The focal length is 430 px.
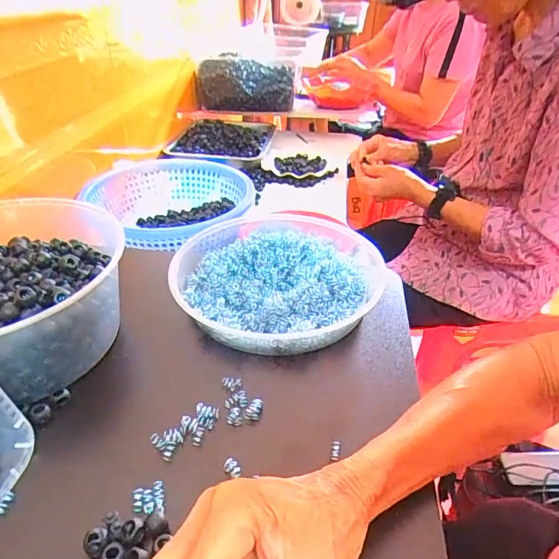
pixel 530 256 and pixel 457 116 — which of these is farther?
pixel 457 116

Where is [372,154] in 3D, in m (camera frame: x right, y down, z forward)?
(0.181, -0.242, 0.830)

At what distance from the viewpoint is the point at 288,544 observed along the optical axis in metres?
0.201

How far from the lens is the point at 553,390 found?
12.54 inches

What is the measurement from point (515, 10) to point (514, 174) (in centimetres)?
23.4

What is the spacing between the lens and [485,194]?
74.8cm

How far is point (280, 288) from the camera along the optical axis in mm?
466

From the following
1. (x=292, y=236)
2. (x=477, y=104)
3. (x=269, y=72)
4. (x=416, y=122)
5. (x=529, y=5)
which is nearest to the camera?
(x=292, y=236)

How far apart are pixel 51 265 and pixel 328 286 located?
0.272 metres

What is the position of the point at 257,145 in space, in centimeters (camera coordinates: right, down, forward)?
(-5.8, -34.4, 110.0)

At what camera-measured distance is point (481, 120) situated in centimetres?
75.5

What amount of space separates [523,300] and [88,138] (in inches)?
33.40

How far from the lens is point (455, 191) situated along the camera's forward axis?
2.491ft

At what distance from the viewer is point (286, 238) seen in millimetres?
519

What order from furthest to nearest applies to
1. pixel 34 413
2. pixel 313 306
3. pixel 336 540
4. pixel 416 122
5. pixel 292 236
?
1. pixel 416 122
2. pixel 292 236
3. pixel 313 306
4. pixel 34 413
5. pixel 336 540

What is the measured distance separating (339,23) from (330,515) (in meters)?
2.551

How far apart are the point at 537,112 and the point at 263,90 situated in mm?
753

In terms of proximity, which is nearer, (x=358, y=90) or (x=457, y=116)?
(x=358, y=90)

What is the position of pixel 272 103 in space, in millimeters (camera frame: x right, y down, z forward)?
(-21, -519, 1260)

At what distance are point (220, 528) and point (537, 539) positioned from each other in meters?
0.374

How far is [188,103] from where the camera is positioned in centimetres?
122.1

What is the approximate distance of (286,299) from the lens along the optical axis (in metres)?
0.436
